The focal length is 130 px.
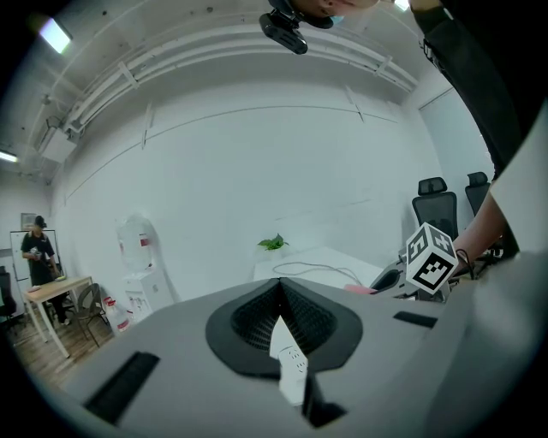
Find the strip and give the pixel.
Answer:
(290, 367)

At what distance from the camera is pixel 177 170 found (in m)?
0.956

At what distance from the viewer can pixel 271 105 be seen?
41.71 inches

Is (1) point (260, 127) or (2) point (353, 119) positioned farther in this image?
(2) point (353, 119)

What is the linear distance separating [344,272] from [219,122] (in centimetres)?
151.6

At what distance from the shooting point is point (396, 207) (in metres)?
1.210

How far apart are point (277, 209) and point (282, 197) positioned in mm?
106

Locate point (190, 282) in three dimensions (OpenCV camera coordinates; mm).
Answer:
(-755, 580, 955)

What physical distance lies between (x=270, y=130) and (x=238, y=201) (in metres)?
0.716

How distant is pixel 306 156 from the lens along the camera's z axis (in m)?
1.086

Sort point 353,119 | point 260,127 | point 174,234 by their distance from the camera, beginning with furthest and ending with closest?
point 353,119 > point 260,127 > point 174,234

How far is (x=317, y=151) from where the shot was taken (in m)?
1.099

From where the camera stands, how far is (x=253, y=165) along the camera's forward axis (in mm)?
1032

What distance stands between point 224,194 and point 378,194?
5.069 feet

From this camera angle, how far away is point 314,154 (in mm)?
1096

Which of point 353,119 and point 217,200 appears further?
point 353,119

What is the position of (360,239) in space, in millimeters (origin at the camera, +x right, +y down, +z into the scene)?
(843, 214, 1137)

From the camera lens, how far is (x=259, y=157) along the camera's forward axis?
1.038 meters
